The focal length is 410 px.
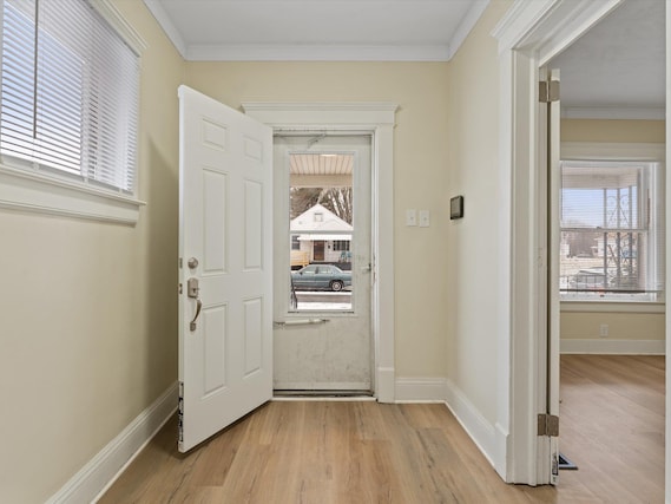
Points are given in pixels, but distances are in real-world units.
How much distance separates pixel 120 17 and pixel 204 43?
1.01 meters

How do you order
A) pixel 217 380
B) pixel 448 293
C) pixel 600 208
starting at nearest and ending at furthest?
pixel 217 380, pixel 448 293, pixel 600 208

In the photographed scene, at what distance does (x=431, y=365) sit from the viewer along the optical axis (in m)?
2.96

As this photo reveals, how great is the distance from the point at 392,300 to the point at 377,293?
4.4 inches

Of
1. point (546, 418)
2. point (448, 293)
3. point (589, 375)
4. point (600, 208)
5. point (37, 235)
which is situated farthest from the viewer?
point (600, 208)

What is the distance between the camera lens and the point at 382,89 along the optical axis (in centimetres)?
296

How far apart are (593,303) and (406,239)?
2796 mm

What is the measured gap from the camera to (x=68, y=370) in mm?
1580

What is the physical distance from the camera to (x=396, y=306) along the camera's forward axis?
2.95 m

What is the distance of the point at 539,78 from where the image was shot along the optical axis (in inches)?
76.9

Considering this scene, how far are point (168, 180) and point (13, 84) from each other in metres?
1.30

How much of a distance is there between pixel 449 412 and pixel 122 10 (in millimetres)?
3028

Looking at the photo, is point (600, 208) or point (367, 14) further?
point (600, 208)

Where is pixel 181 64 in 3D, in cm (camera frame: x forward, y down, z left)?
(284, -133, 109)

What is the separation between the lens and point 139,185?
2202 millimetres

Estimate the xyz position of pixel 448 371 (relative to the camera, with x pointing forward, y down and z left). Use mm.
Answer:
(2922, 853, -808)

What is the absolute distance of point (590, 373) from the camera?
3.76 meters

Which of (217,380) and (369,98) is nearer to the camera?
(217,380)

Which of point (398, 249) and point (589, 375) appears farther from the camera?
point (589, 375)

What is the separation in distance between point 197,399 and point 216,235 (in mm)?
931

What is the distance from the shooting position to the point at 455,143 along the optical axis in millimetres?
2821

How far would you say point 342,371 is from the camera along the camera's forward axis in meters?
3.10

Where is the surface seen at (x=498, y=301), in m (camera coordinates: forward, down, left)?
(2.11, 0.26, -0.84)
